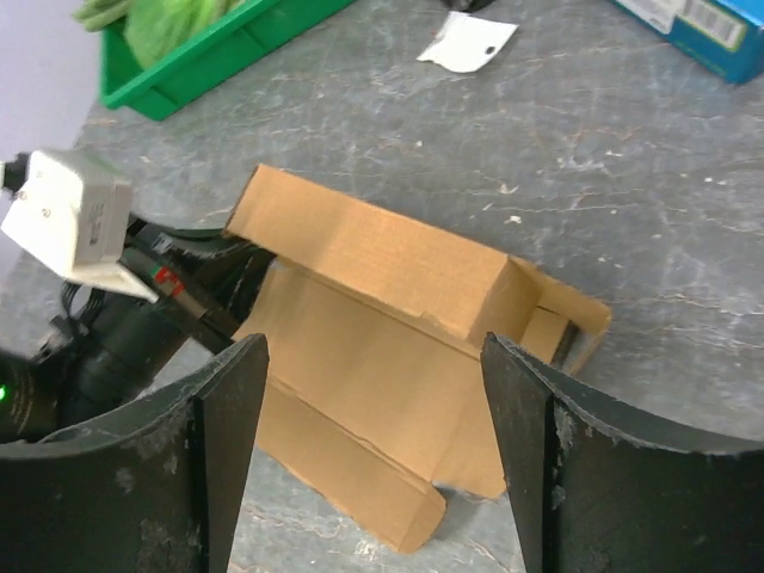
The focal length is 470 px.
Lining my fingers up with the box at column 399, row 390 takes a sideways move of 0.017 m to the right.
Lining my fingers up with the blue carton at column 720, row 32 takes a sideways move of 0.203 m to the right.
Lining my fingers up with the white paper tag at column 661, row 23 takes a sideways move of 0.190 m to the right.
Looking down the gripper's axis, the fingertips are behind the white paper tag at column 661, row 23 by 0.243 m.
